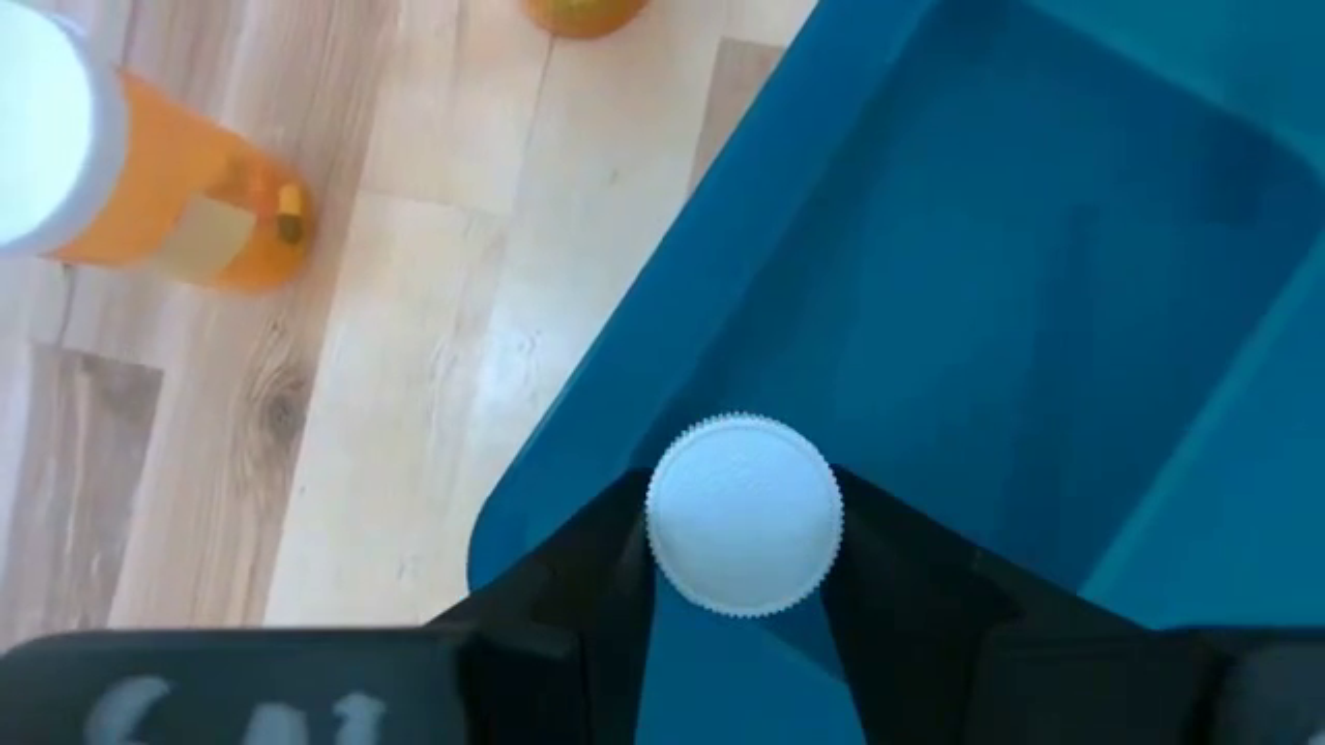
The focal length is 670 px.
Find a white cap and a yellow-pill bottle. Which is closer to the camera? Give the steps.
White cap: pixel (742, 505), depth ≈ 9.4 cm
Yellow-pill bottle: pixel (139, 187), depth ≈ 12.5 cm
Compare the depths: 9.4 < 12.5
Answer: white cap
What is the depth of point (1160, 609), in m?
0.156
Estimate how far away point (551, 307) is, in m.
0.175
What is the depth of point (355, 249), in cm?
18.1
